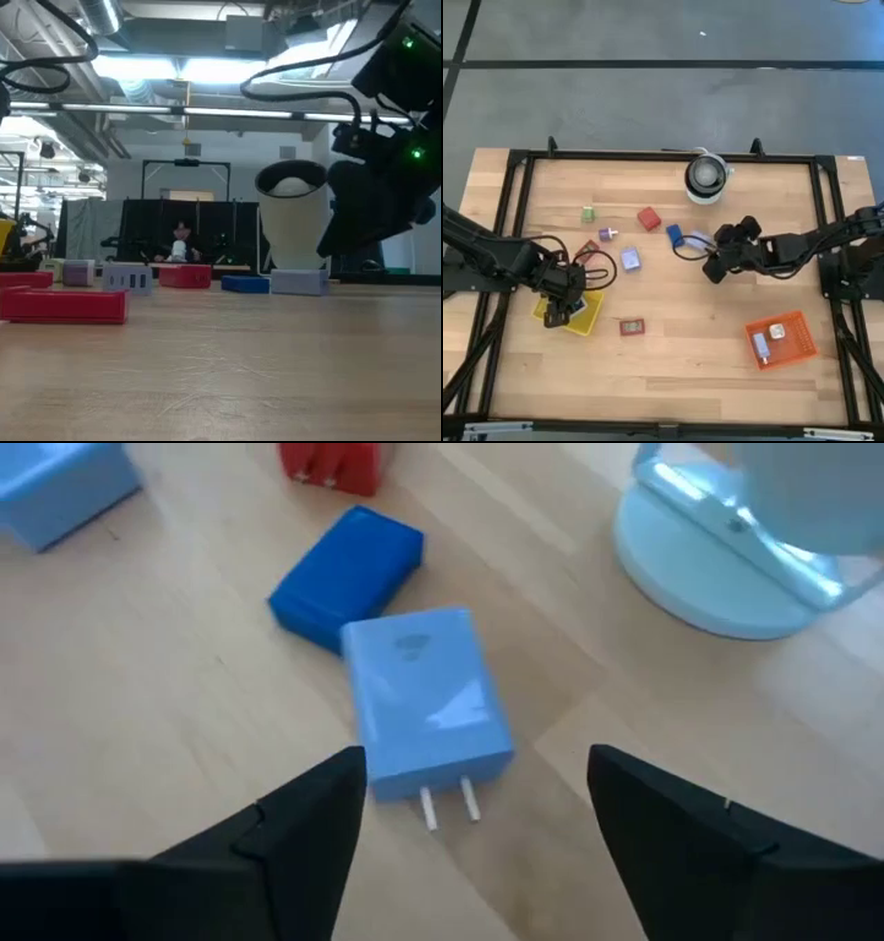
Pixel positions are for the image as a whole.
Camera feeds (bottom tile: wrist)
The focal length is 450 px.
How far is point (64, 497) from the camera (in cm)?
18.1
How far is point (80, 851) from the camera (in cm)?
13.5
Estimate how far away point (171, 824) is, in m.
0.141
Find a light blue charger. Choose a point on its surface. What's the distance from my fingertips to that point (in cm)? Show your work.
Where the fingertips would meet: at (483, 765), depth ≈ 10.9 cm
Light blue charger: at (420, 706), depth ≈ 13.7 cm
Ahead = object depth - fingertip depth = 13.7 - 10.9 = 2.8 cm
Right of the fingertips ≈ -1.6 cm
Down from the fingertips ≈ -1.3 cm
Straight-line distance = sqrt(ahead^2 + right^2 + down^2) = sqrt(2.8^2 + (-1.6)^2 + (-1.3)^2) = 3.5 cm
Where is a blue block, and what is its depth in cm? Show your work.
Position in the image: (346, 568)
Opposite edges: (297, 633), (400, 521)
Size in pixels = sqrt((400 - 297)^2 + (633 - 521)^2) = 152 px
Actual size ≈ 6.3 cm
Depth = focal length * actual size / size in pixels = 450 * 6.3 / 152 = 18.7 cm
